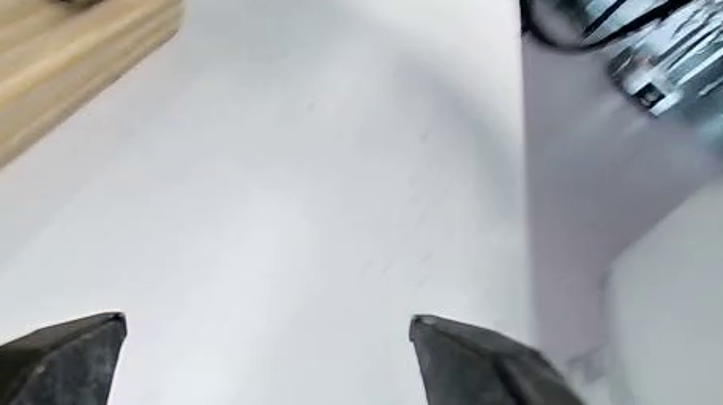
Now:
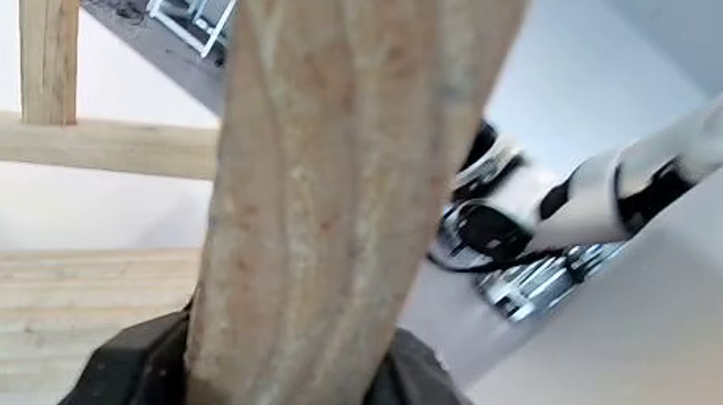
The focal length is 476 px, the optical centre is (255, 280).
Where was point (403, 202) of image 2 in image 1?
moved
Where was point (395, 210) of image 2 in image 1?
moved
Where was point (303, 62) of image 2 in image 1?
moved
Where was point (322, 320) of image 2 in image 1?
moved
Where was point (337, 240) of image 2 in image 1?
moved
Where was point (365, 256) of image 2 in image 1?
moved
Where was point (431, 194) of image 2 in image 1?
moved
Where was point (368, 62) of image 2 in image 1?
moved
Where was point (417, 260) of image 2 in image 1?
moved
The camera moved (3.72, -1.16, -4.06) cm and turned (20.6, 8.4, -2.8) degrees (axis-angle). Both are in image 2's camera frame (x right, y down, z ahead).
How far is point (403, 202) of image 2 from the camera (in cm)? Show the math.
Same point in image 1: it moved, so can't triangulate
Depth by eye ≈ 6.3 cm
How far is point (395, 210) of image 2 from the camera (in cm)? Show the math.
Same point in image 1: it moved, so can't triangulate
Depth by eye ≈ 6.3 cm
